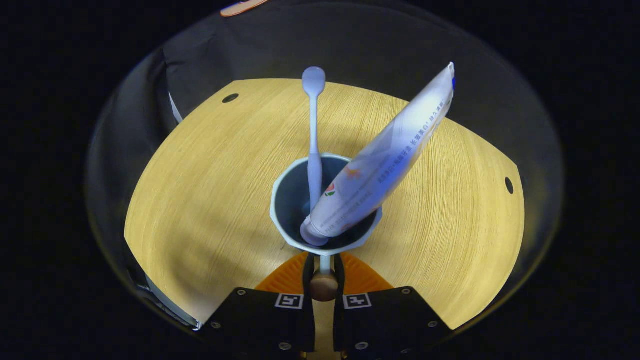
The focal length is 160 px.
The estimated depth of the desk at (200, 175) from the camera is 0.243 meters.
From the lens, the point at (352, 104) is about 0.308 meters away.
The camera sees the point at (297, 118) at a depth of 0.291 meters.
Measured point to point, the desk at (200, 175) and the point at (267, 256) are 0.212 meters apart.
In the real scene, the point at (297, 118) and the point at (212, 190) are separated by 0.219 meters, point to point.
The estimated distance from the point at (256, 184) to the point at (435, 133) is 0.380 meters.
